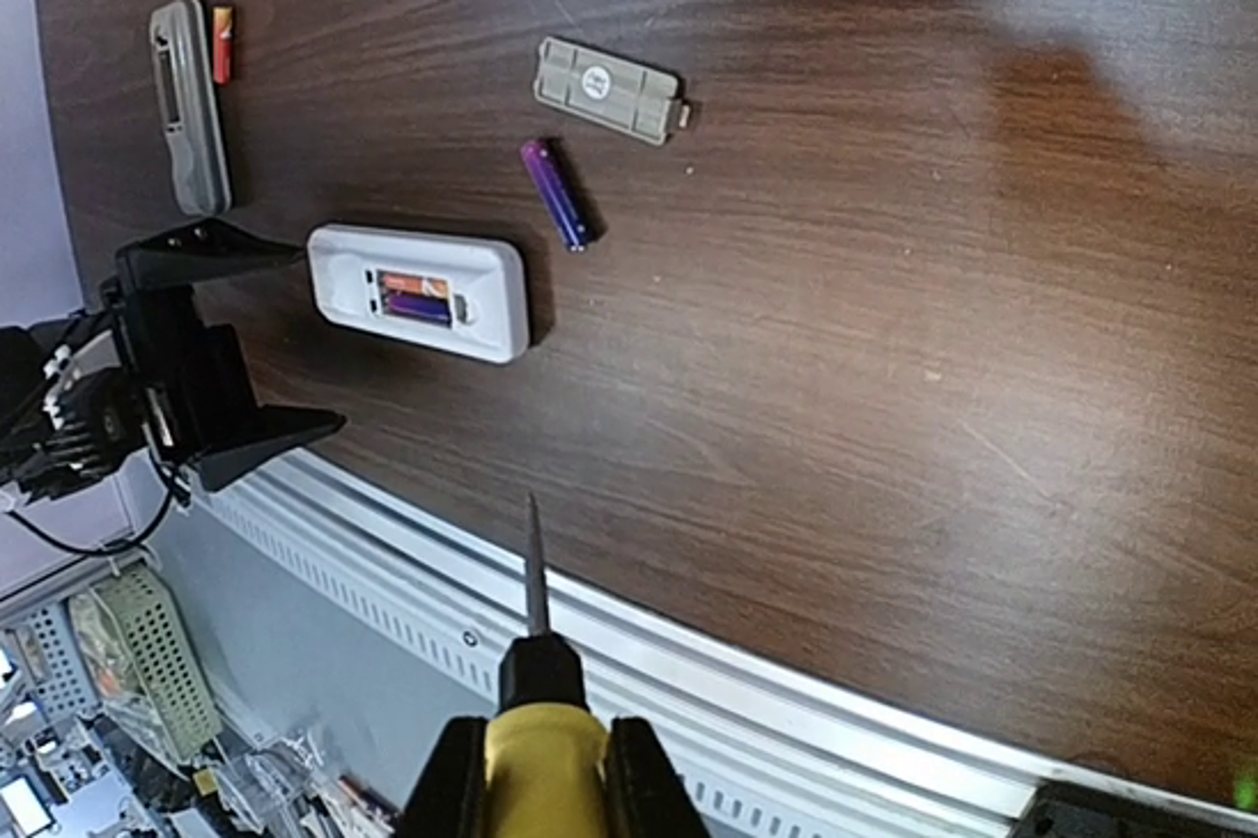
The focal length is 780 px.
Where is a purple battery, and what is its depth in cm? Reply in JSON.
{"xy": [538, 159], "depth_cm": 28.0}
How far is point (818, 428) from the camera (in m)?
0.25
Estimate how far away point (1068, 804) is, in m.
0.21
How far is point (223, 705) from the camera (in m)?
0.91
